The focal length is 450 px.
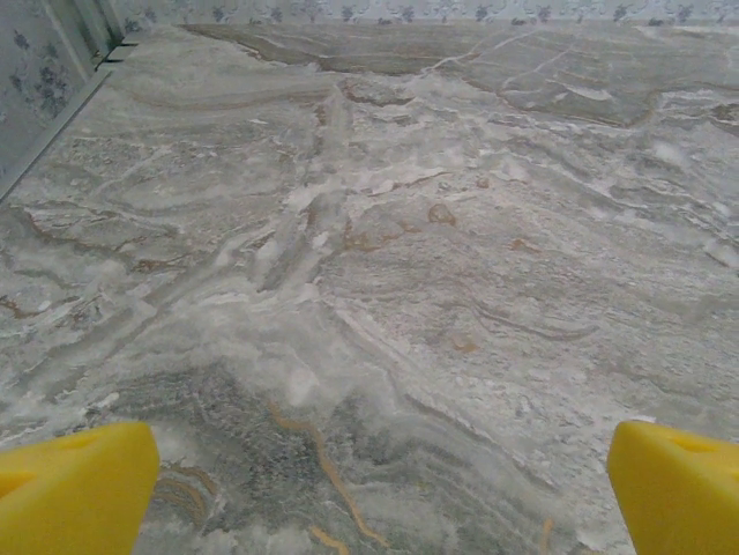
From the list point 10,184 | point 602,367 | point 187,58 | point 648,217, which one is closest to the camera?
point 602,367

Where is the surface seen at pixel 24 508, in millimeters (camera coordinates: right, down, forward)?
(-48, 32, 62)

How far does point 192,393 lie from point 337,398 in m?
0.055

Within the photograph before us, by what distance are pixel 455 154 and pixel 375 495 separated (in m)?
0.184

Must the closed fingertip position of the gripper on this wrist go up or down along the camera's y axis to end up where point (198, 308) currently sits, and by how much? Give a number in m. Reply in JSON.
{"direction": "up", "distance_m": 0.022}

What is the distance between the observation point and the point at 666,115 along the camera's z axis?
27.6 cm

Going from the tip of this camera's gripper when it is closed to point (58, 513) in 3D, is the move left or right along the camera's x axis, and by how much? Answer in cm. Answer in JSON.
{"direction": "left", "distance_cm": 4.9}

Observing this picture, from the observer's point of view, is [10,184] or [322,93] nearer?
[10,184]

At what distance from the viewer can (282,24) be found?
37.2 cm

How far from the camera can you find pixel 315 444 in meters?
0.157

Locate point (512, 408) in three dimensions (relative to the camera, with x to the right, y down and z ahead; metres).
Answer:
(0.049, 0.047, 0.163)

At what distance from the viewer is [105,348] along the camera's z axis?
0.183 metres

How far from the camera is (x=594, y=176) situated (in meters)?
0.242

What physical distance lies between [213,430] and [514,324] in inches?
4.84

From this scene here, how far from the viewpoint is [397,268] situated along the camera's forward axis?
205mm

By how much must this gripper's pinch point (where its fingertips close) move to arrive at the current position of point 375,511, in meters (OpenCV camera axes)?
(-0.001, 0.039, 0.050)

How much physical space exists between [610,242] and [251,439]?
0.179 metres

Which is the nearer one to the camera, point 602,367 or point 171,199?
point 602,367

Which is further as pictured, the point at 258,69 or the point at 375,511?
the point at 258,69

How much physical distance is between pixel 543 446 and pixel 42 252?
24.0 centimetres

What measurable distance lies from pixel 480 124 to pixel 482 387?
0.173m

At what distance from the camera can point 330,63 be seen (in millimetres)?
328

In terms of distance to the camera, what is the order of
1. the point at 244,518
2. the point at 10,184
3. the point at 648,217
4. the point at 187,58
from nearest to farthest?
the point at 244,518, the point at 648,217, the point at 10,184, the point at 187,58

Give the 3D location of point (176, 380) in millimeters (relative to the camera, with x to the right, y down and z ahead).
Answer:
(-77, 39, 174)

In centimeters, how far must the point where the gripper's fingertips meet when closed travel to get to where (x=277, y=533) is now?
7.2

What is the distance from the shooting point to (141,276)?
8.13 inches

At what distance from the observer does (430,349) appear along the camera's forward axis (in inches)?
7.06
